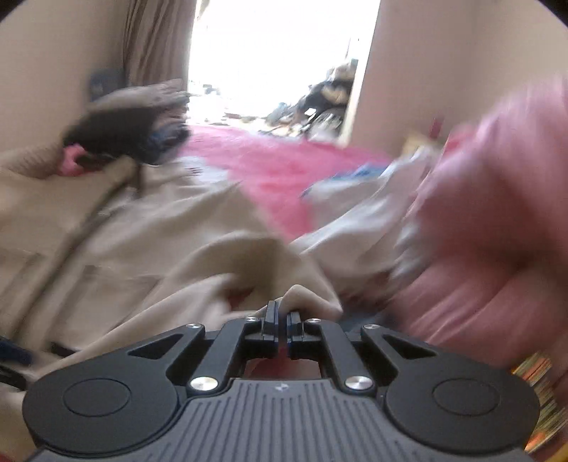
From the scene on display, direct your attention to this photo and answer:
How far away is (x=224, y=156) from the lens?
2.156 feet

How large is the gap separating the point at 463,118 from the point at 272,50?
195.0 centimetres

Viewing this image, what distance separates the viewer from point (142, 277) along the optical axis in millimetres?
261

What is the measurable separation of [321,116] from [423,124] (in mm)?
793

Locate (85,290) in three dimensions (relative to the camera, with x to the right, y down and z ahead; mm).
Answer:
(-227, 49, 237)

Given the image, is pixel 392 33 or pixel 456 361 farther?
pixel 392 33

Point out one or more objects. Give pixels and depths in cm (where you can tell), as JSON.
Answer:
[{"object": "pink bedspread", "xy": [270, 164], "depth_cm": 64.5}, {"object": "jacket sleeve", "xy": [302, 295]}]

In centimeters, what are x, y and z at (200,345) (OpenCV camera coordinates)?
(-2.8, 3.3, 8.2)

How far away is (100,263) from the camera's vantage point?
10.70 inches

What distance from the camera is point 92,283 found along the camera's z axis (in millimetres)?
245

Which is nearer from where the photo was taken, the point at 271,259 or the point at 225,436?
the point at 225,436

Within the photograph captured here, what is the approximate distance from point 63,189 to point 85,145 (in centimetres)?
11.6

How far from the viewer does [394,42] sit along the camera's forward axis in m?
1.23

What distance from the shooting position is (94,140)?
0.44m

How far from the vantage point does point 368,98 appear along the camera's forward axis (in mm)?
1459

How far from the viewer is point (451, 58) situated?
1151mm

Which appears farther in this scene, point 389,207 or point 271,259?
point 389,207

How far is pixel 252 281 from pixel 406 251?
0.501 feet
